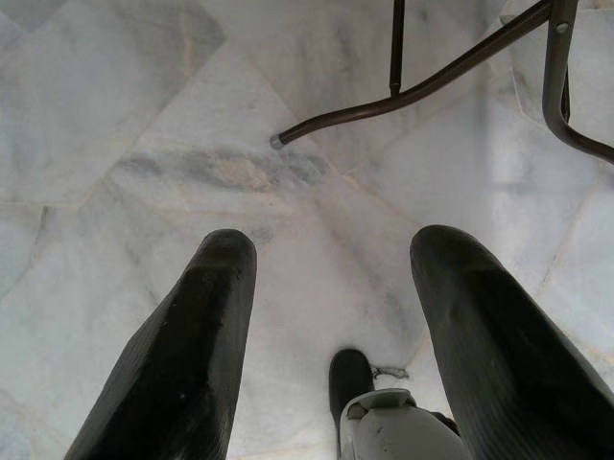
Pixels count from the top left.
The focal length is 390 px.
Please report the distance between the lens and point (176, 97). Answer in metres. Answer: 0.740 m
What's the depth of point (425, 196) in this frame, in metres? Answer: 0.679 m
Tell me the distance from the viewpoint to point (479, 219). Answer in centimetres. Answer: 67.1 cm
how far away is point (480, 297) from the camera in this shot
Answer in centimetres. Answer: 7.0 cm
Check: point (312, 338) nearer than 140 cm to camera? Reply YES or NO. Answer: YES
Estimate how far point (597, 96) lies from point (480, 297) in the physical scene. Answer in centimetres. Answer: 85.0 cm
